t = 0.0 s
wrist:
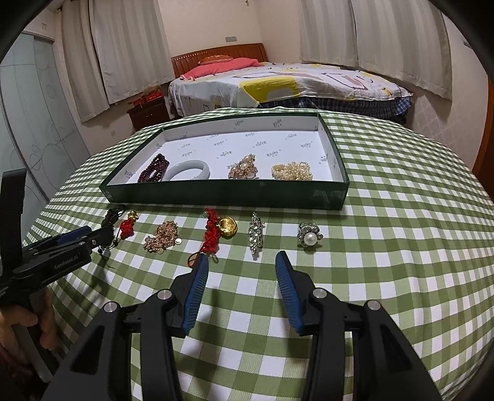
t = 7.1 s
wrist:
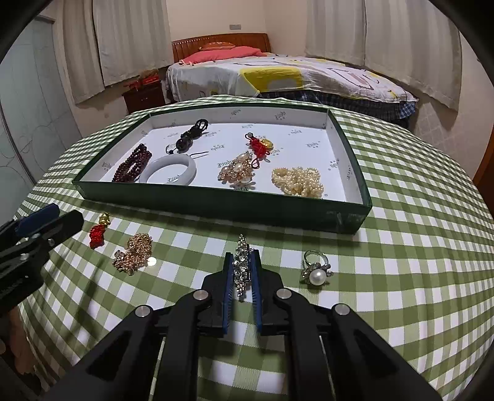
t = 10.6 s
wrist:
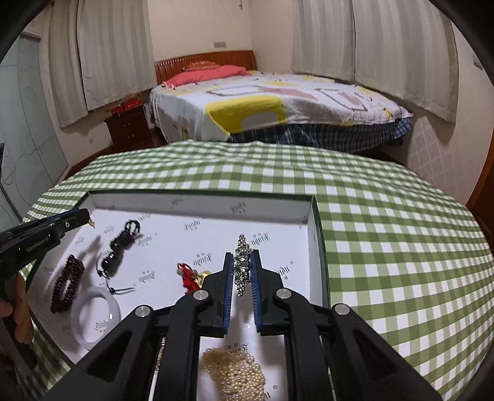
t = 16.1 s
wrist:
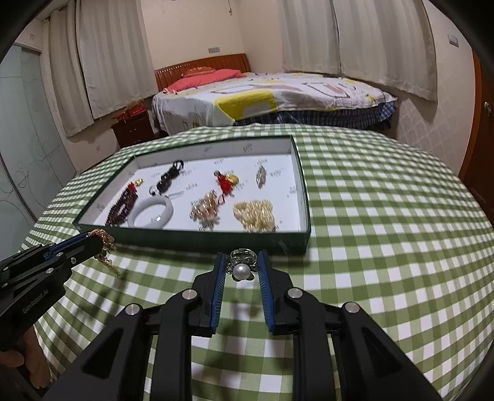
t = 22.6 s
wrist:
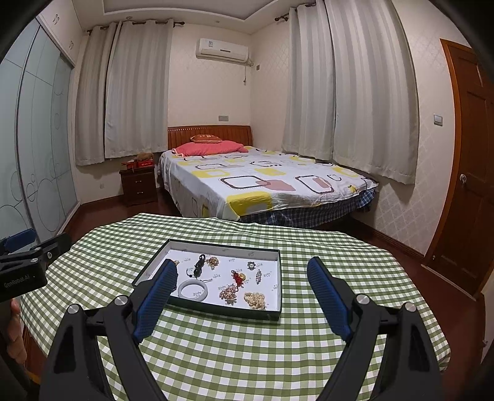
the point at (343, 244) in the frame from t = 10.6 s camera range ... 6.8 inches
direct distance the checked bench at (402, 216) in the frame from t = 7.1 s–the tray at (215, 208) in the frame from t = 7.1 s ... 7.2 inches
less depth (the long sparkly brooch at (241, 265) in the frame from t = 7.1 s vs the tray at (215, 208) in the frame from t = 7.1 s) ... the long sparkly brooch
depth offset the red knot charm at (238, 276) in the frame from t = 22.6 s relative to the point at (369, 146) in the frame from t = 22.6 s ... -33.3 inches
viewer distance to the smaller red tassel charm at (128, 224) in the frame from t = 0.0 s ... 7.8 inches
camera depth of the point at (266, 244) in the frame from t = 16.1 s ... 6.2 inches
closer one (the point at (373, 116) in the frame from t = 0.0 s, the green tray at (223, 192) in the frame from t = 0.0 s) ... the green tray at (223, 192) in the frame from t = 0.0 s
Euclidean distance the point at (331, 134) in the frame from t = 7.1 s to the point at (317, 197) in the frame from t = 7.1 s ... 5.4 inches
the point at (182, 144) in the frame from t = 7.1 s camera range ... 9.4 inches
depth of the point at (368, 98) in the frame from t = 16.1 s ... 31.8 inches
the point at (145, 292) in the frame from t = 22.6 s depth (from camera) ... 3.2 inches
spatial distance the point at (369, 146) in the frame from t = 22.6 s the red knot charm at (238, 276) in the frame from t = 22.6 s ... 62.2 inches
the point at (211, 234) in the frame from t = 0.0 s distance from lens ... 6.5 inches
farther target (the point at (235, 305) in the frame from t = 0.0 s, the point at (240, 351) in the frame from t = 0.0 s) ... the point at (235, 305) in the frame from t = 0.0 s
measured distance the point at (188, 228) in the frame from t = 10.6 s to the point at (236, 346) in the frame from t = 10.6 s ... 5.2 inches
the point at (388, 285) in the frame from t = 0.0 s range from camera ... 4.2 inches
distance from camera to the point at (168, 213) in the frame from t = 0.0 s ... 8.3 inches
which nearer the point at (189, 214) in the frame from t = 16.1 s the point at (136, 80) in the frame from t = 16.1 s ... the point at (189, 214) in the frame from t = 16.1 s
